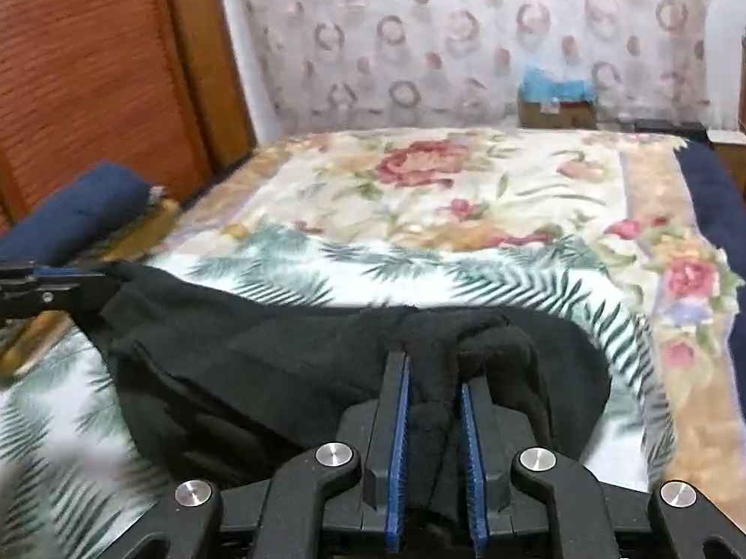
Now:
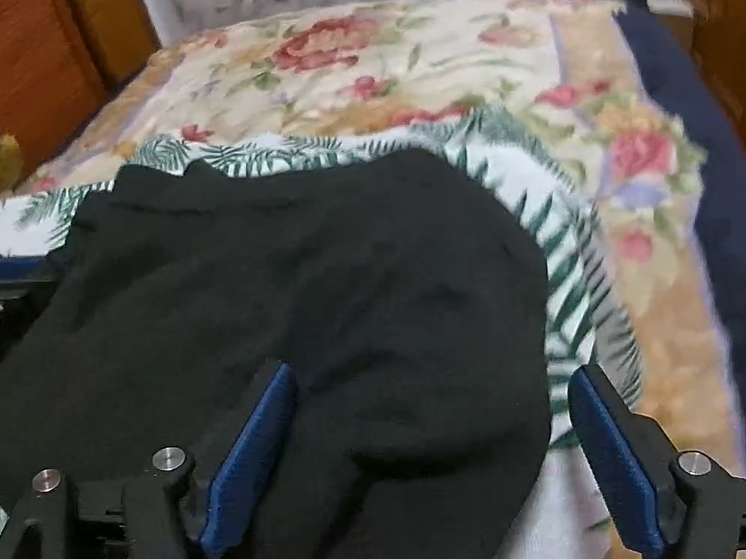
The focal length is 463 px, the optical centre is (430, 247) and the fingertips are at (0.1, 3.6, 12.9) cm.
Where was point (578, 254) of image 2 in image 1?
[635, 354]
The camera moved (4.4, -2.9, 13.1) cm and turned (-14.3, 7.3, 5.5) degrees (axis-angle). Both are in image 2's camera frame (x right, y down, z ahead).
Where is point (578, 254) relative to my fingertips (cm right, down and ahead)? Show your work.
Same point in image 1: (635, 354)
Lens distortion: too large to triangulate
Estimated depth ≈ 18.5 cm
Right of the camera ≈ 6.1 cm
Down from the camera ≈ 0.3 cm
Offset = (right, down, depth) - fingertips = (6.1, 0.3, 18.5) - (0.1, 3.6, 12.9) = (6.0, -3.3, 5.6) cm
Between the fingers? no
